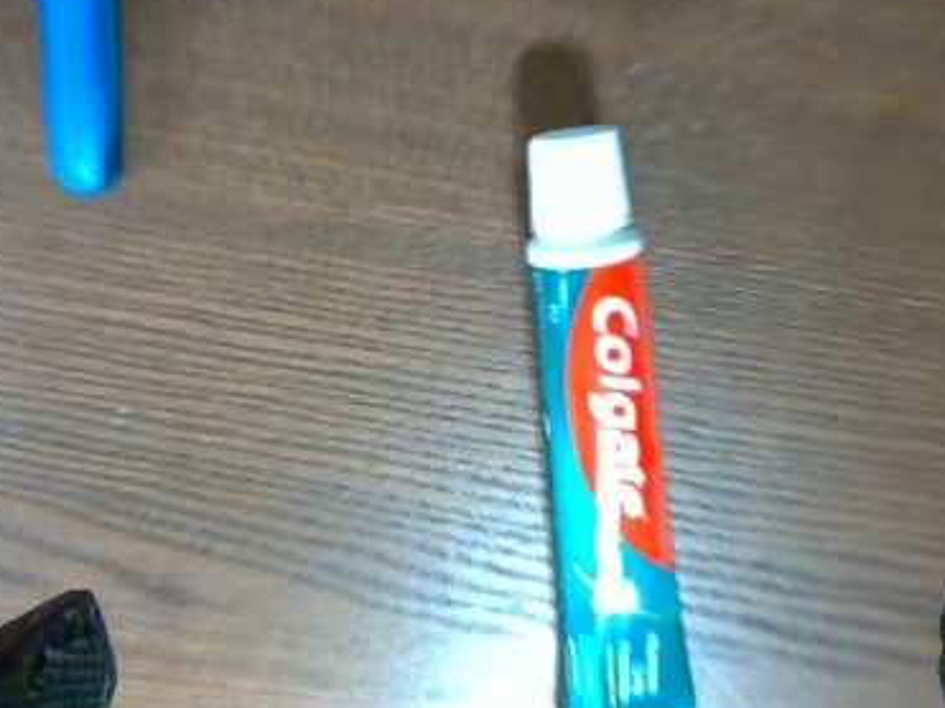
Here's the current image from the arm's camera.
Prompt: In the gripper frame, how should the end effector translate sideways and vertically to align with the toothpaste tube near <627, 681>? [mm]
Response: right 27 millimetres / down 76 millimetres

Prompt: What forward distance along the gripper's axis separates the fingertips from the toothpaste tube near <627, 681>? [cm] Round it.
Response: about 6 centimetres

